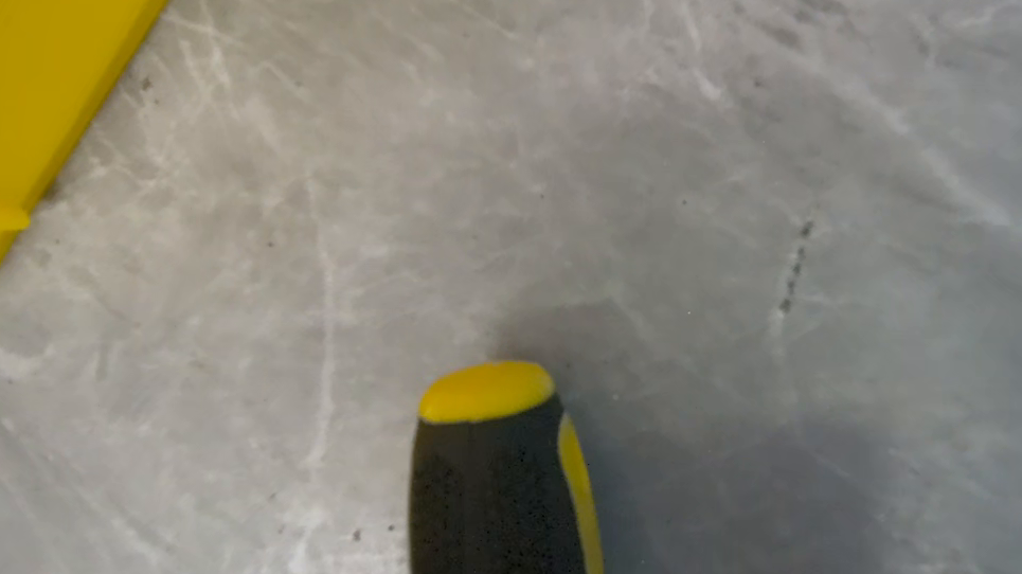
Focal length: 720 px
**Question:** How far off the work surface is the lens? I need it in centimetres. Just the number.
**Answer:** 10.7

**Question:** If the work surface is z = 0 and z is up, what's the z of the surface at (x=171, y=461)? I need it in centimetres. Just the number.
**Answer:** 0.0

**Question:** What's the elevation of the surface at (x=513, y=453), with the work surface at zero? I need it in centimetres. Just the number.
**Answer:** 1.9

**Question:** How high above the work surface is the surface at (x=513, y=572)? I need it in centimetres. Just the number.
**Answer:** 1.9

